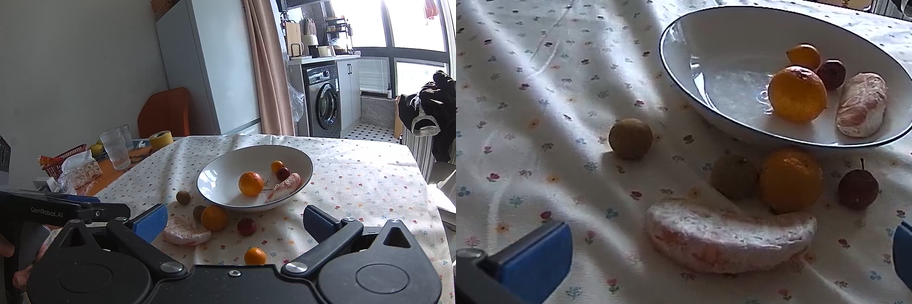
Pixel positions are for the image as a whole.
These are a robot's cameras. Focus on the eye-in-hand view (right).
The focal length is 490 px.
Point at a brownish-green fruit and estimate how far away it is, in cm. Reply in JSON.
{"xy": [734, 176], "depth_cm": 28.4}
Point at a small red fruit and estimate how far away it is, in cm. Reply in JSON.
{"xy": [857, 189], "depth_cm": 29.9}
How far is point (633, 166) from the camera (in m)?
0.299
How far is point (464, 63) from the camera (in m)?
0.352
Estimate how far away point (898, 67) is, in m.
0.403
